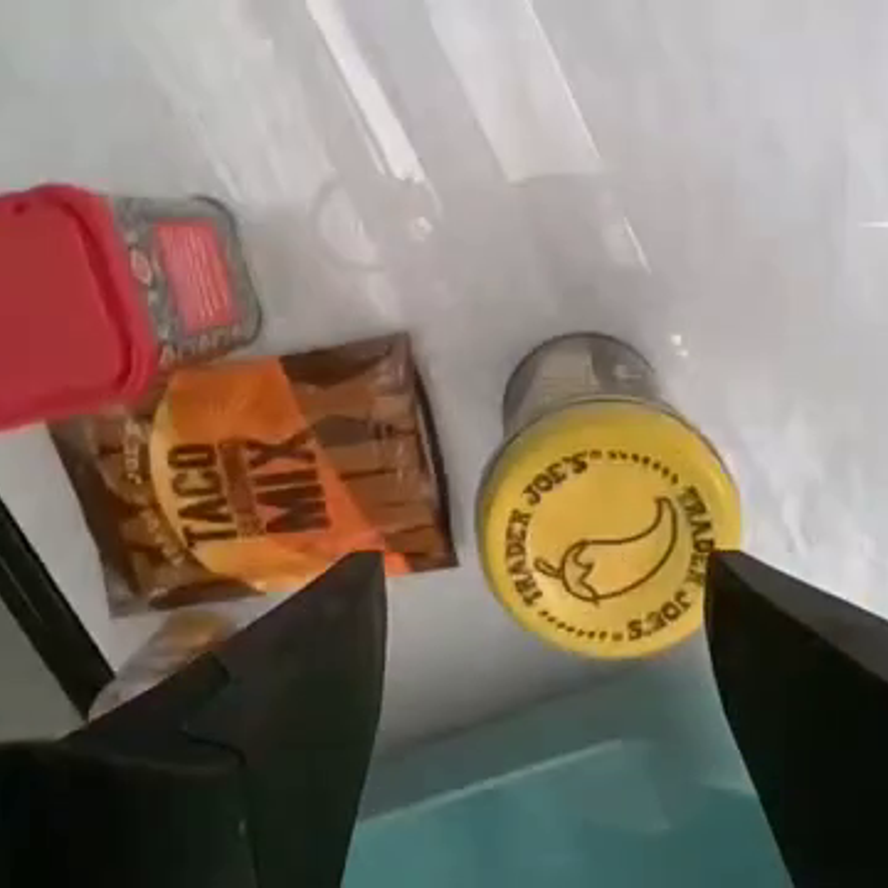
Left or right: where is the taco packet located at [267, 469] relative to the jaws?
From what I can see, left.
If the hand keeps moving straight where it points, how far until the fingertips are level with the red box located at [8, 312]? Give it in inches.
Estimated 3.0 inches.
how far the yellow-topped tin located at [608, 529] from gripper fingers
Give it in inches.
Roughly 1.7 inches.
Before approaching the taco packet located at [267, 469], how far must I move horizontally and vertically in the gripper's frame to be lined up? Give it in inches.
Move the gripper 3.1 inches left and 1.6 inches down.
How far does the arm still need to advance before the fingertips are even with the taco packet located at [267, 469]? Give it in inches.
The taco packet located at [267, 469]: 5.5 inches.
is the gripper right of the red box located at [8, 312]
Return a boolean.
true
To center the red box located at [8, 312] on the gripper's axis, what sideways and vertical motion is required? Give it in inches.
In the gripper frame, pointing the fingers straight at the red box located at [8, 312] calls for a shift of 4.5 inches left and 0.8 inches up.
